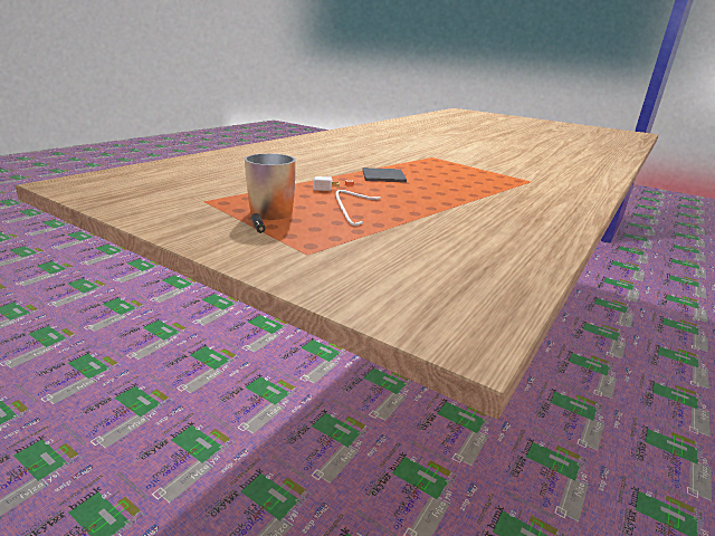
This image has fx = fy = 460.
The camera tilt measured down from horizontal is 26°.
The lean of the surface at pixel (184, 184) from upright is 90°.
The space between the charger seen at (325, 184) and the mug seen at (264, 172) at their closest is 8.2cm.
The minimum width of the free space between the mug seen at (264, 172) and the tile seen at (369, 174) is 21.7cm.
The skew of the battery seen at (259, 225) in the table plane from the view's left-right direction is 69°.
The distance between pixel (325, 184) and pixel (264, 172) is 20.8cm.
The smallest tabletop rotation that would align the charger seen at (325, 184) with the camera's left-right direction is 1°.
